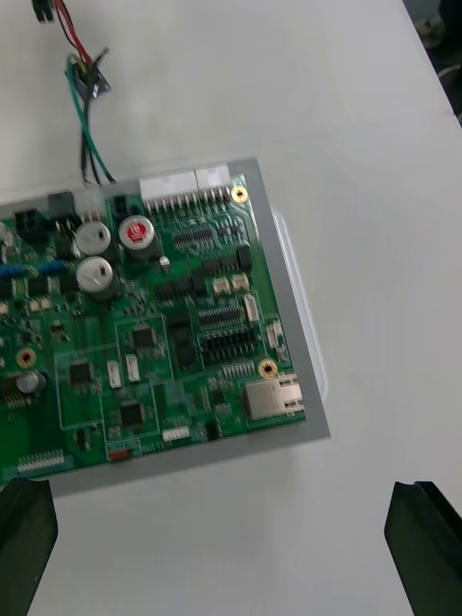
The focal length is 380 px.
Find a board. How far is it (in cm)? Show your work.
Location: (188, 321)
Edge pixels: (103, 200), (154, 452)
Size in the image = √((154 − 103)² + (452 − 200)²) = 257 px
Actual size ≈ 13.7 cm
Depth = focal length × actual size / size in the image = 380 × 13.7 / 257 = 20.3 cm
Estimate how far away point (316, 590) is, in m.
0.29
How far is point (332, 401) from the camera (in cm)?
31.5
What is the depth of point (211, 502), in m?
0.30
